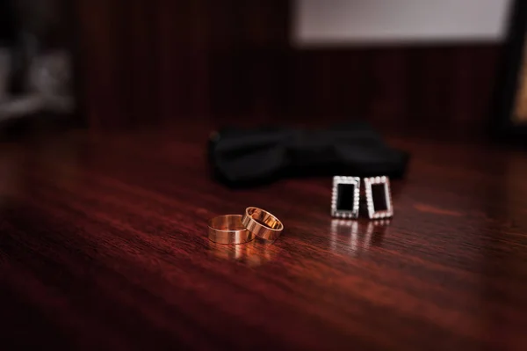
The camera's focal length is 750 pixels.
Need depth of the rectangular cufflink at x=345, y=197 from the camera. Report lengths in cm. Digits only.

37.1

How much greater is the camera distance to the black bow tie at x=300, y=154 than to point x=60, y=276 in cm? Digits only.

15.5

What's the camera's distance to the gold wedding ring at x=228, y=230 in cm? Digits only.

35.3

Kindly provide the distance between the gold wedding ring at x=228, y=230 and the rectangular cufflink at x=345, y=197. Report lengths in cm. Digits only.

6.1

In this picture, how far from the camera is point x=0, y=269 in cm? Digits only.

30.3

